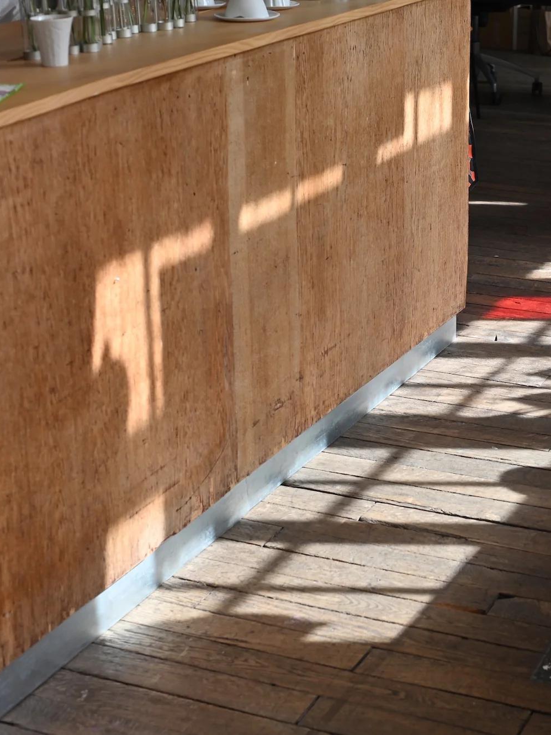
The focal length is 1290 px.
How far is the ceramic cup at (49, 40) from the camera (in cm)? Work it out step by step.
Edge pixels: (52, 13), (52, 67)
Real size ≈ 9.4 cm
Size in the image = 67 - 13 = 54 px
Distance from the camera = focal length · real size / size in the image = 1290 · 9.4 / 54 = 224.6 cm
